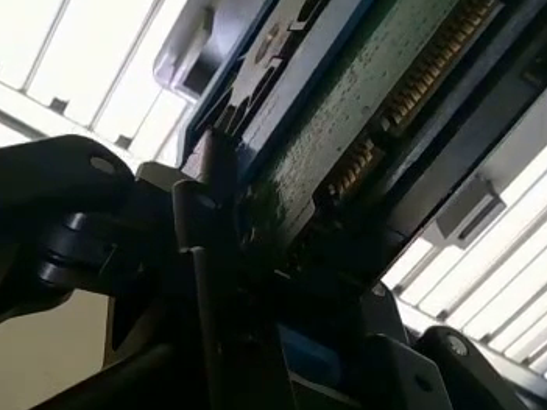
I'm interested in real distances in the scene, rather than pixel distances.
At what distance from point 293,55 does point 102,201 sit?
0.07 meters

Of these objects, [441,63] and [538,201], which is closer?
[441,63]

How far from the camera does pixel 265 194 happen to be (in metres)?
0.13

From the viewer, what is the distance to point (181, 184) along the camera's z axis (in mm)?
121

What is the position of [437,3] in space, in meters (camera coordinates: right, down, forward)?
(0.027, -0.033, 0.104)

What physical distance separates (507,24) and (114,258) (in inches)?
2.93

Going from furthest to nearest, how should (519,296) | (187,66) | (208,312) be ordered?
(519,296) → (187,66) → (208,312)

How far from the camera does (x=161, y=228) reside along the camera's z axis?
0.11m

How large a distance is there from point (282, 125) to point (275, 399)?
70 mm

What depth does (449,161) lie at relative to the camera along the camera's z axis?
0.11 m

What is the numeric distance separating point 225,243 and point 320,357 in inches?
1.04

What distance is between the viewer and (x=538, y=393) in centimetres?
46.0

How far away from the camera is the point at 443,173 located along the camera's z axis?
0.11m

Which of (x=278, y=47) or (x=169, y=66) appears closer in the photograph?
(x=278, y=47)

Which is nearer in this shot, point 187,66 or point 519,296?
point 187,66

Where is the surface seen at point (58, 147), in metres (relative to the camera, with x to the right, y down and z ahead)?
(-0.038, -0.010, 0.107)

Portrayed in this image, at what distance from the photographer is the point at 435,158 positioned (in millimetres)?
107

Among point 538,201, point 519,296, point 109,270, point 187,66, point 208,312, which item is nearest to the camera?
point 208,312

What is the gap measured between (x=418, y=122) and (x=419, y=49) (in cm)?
1.2

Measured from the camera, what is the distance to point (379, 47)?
116 millimetres

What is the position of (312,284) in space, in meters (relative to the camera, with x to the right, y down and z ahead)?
(0.007, 0.015, 0.117)

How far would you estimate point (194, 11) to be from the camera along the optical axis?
0.996 ft
